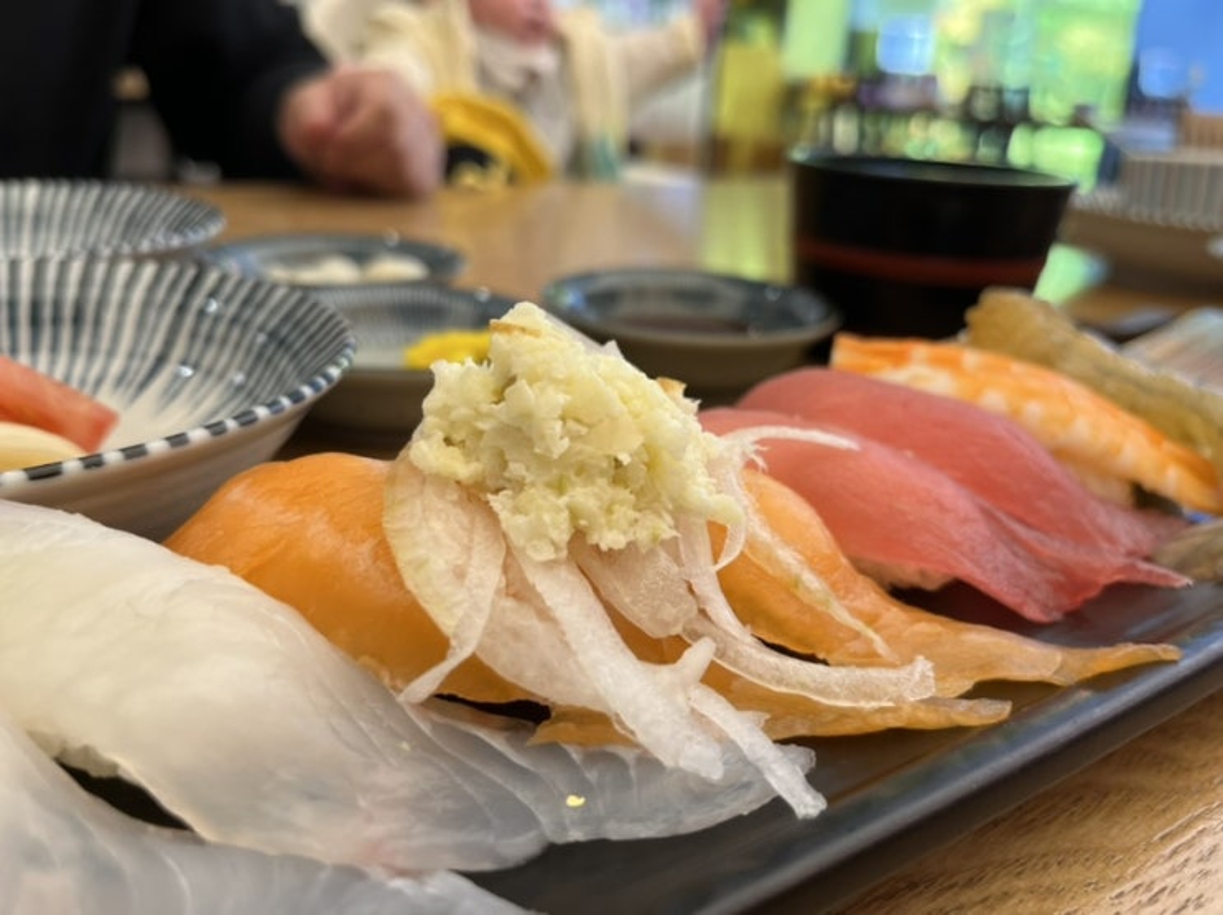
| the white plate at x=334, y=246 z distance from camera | 66.8 centimeters |
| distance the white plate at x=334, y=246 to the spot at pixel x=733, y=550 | 32.4 centimeters |
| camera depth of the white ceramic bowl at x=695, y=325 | 56.4 centimeters |
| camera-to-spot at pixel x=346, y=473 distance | 40.5 centimeters |
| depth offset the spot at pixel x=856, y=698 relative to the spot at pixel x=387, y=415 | -10.2 centimeters |
